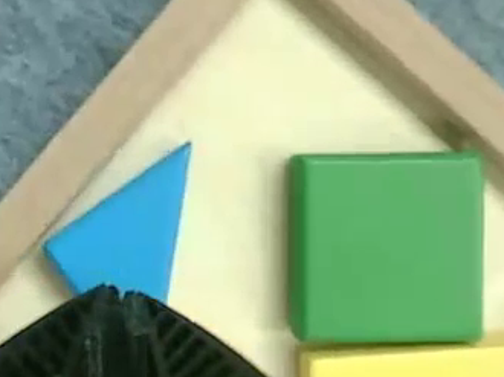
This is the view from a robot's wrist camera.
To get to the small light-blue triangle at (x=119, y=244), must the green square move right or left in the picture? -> left
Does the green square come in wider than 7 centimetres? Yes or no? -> no
